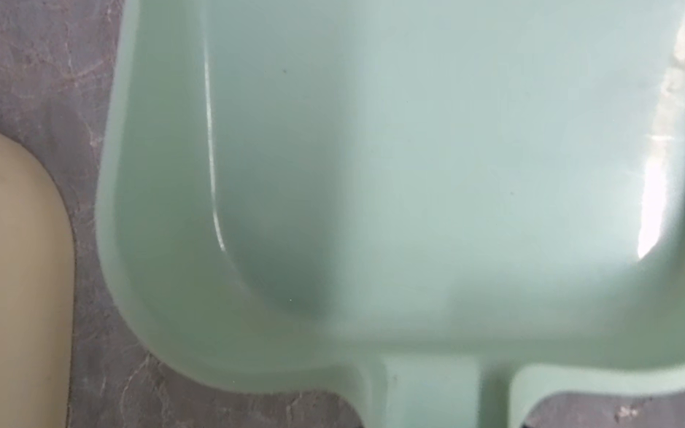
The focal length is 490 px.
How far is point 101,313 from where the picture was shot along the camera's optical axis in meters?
0.20

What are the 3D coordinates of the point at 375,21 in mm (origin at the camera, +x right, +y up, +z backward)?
(9, 47, -126)

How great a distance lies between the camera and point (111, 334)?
7.65 inches

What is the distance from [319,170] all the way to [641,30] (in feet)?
0.29

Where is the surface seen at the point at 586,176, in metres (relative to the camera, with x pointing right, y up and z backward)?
(0.060, 0.008, -0.109)

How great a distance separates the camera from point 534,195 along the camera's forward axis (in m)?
0.11

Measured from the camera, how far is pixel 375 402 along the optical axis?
8.7 cm

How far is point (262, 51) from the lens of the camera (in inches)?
5.30

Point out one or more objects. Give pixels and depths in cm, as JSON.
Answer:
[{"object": "teal plastic dustpan", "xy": [433, 67], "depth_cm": 12.2}]

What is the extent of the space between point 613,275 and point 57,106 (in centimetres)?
18.8

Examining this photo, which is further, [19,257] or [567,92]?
[19,257]

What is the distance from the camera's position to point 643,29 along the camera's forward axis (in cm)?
10.5

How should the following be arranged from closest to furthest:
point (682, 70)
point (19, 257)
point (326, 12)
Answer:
point (682, 70) < point (326, 12) < point (19, 257)

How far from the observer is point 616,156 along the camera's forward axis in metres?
0.11

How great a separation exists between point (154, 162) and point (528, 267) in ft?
0.29

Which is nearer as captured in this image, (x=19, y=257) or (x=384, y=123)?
(x=384, y=123)

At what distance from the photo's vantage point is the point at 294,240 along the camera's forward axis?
0.429ft
